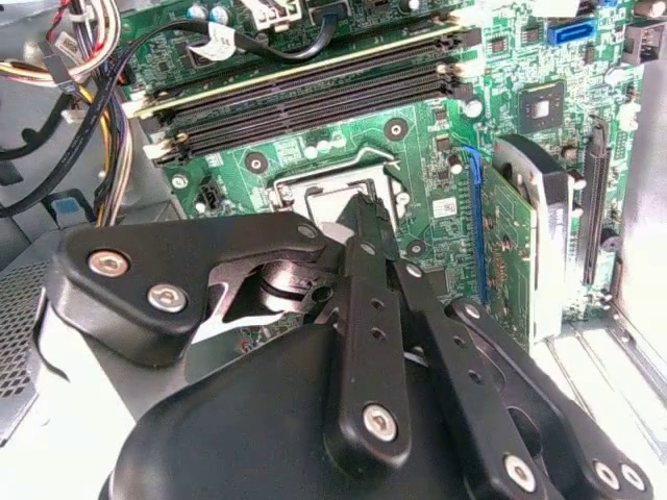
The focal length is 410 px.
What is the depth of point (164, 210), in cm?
23.4
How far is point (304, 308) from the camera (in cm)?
11.4
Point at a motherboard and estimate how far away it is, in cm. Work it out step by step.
Location: (477, 115)
Opposite edges: (164, 174), (626, 174)
Size in pixels = 626 - 164 = 462 px
True size ≈ 25.2 cm
Distance from the camera = focal length × true size / size in pixels = 410 × 25.2 / 462 = 22.4 cm
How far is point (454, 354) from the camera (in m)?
0.089
